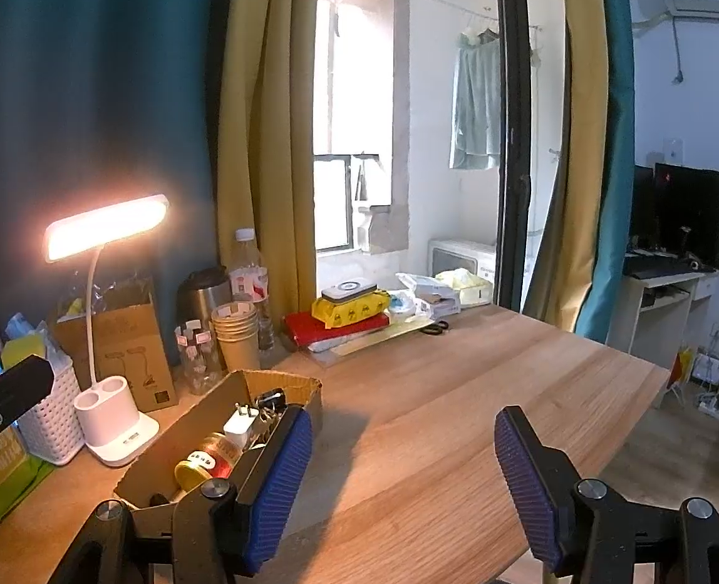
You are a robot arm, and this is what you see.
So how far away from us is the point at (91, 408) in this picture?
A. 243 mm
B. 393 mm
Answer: B. 393 mm
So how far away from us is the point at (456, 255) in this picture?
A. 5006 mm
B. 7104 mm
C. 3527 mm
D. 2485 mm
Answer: D. 2485 mm
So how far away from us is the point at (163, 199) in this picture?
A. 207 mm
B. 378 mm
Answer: B. 378 mm
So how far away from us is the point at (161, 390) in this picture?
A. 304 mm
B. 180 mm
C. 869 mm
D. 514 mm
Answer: D. 514 mm
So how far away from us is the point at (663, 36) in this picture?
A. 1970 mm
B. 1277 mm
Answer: B. 1277 mm
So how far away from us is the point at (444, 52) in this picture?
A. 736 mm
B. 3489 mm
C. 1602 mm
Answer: C. 1602 mm
